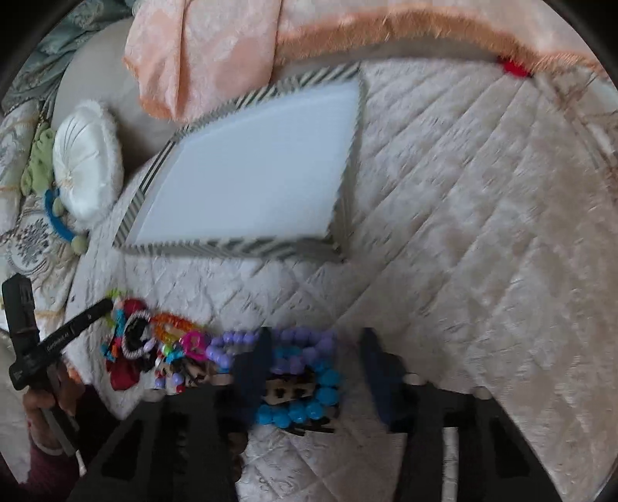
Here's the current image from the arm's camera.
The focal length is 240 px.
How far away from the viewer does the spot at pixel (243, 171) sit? 9 inches
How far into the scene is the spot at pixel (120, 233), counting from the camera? 10 inches
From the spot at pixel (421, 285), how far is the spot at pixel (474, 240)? 2 inches
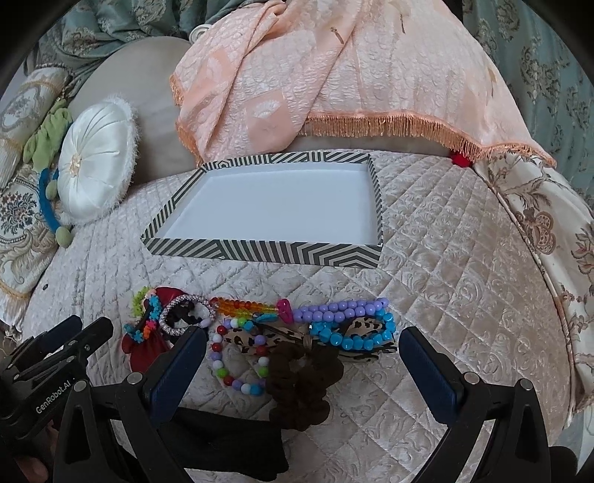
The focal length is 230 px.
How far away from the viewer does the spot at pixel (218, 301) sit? 9 inches
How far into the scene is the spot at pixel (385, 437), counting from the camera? 5 inches
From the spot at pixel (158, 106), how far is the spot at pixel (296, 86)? 15 inches
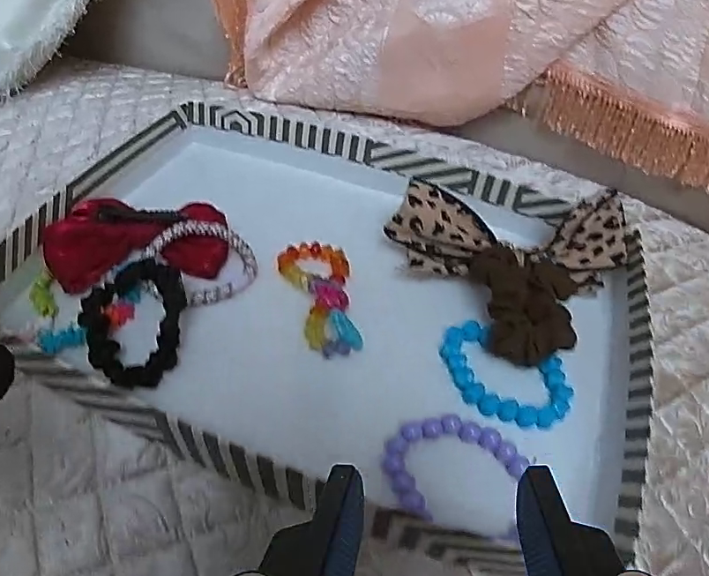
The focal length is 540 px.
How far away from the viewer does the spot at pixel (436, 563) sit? 7 inches
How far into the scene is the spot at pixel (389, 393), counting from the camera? 10 inches
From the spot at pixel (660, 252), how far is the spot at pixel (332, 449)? 11 inches
